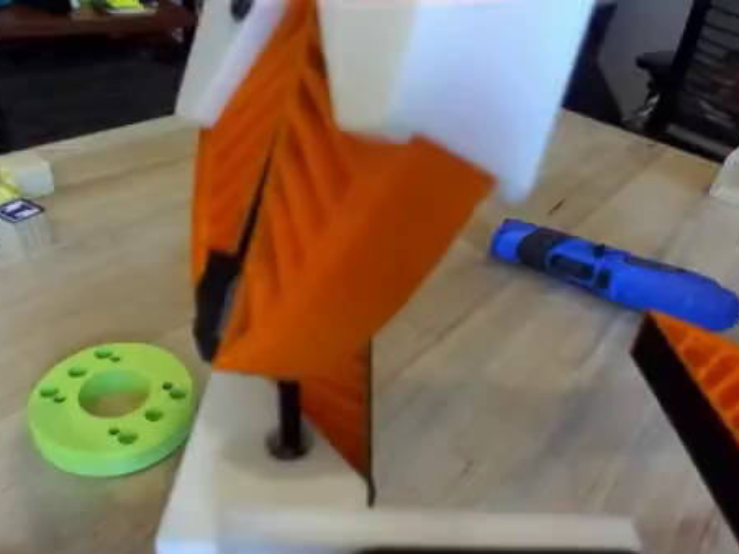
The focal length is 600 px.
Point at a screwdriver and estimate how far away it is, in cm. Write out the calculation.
Pixel: (628, 279)
Opposite edges: (622, 306), (637, 257)
Span in pixels = √((637 − 622)² + (306 − 257)²) = 51 px
Actual span ≈ 4.3 cm
Distance from the camera = focal length × actual span / span in pixels = 600 × 4.3 / 51 = 50.6 cm
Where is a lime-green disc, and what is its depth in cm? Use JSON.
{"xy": [97, 443], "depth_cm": 31.8}
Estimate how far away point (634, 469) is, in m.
0.381
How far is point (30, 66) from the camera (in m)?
3.178
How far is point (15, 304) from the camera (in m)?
0.426
